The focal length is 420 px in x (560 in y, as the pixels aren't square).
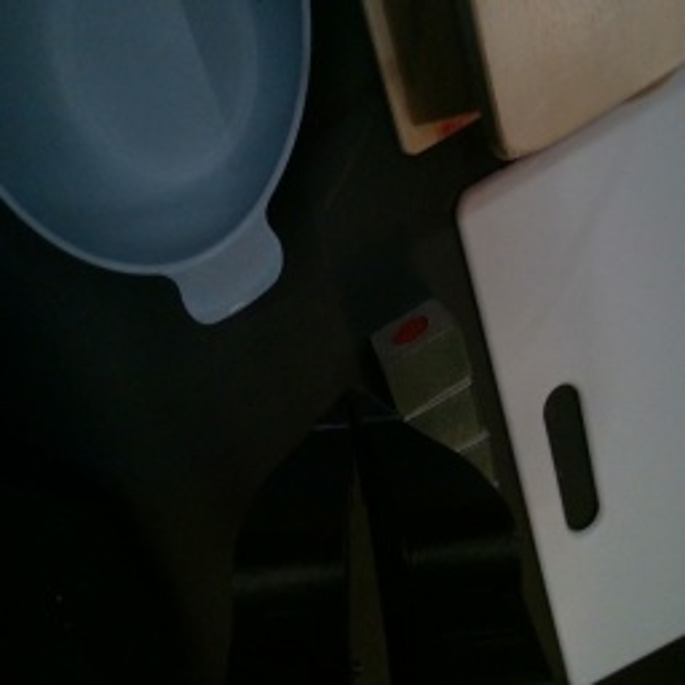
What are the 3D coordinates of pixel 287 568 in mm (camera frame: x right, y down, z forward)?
(-9, 28, 70)

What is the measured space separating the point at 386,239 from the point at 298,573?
137 millimetres

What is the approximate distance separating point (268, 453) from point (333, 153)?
0.112 meters

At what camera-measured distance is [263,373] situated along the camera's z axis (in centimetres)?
20.0

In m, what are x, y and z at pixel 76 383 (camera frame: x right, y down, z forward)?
(-0.125, 0.013, 0.193)

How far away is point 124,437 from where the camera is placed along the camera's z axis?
0.203 meters

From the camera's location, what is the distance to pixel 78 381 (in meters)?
0.193

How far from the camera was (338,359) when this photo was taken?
7.93 inches

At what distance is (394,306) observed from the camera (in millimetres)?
196

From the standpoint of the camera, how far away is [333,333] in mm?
198

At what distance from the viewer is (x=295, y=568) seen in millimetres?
70

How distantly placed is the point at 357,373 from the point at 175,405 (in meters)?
0.088

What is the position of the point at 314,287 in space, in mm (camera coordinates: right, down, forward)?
(-13, -20, 192)

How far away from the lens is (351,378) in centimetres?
20.4

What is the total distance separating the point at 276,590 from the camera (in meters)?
0.070
